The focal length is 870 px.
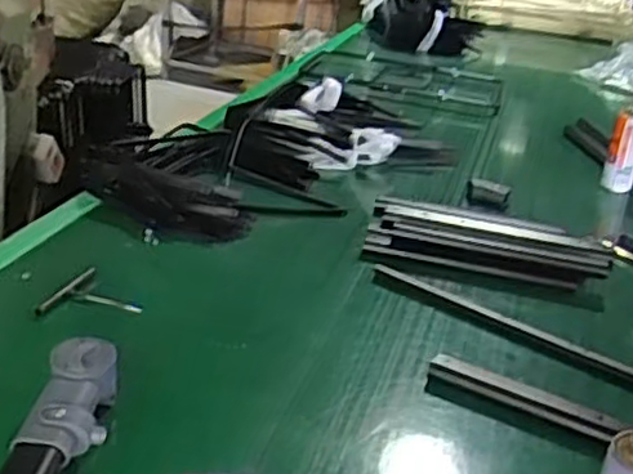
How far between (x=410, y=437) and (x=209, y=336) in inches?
11.38

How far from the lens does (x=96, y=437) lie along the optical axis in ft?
2.774

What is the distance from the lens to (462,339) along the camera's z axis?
1.138 m

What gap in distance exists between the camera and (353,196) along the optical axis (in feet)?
5.231

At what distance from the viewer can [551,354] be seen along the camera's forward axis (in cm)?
113.2

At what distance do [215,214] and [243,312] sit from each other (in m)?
0.273

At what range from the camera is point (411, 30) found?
2.779 m

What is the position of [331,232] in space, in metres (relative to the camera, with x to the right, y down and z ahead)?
(0.025, -0.007, 1.420)

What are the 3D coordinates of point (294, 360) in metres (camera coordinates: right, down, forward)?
(-0.027, 0.151, 1.067)

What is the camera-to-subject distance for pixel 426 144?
1828 mm

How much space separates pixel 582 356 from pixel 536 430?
0.207m

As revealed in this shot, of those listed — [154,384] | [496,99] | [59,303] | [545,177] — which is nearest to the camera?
[154,384]

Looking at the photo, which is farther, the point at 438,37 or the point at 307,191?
the point at 438,37

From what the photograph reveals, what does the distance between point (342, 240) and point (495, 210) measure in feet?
1.064

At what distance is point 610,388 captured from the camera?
1.075 m

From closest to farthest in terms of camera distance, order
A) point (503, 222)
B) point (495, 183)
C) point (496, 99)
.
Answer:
point (503, 222)
point (495, 183)
point (496, 99)

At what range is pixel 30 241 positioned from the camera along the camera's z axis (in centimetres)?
126.2

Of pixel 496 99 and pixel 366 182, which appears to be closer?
pixel 366 182

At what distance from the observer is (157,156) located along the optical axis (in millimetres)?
1482

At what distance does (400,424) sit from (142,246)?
0.526 metres

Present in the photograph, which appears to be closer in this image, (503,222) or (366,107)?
(503,222)

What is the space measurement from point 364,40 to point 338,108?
0.831m

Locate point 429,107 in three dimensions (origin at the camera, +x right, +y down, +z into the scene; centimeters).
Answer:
(28.8, -32.9, 219.9)
